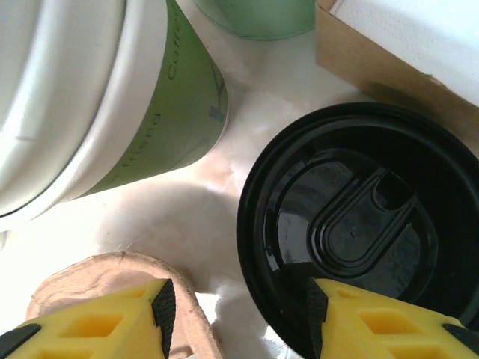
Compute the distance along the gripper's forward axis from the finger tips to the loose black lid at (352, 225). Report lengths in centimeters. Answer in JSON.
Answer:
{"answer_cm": 3.8}
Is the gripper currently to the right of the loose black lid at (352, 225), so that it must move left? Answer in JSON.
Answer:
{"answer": false}
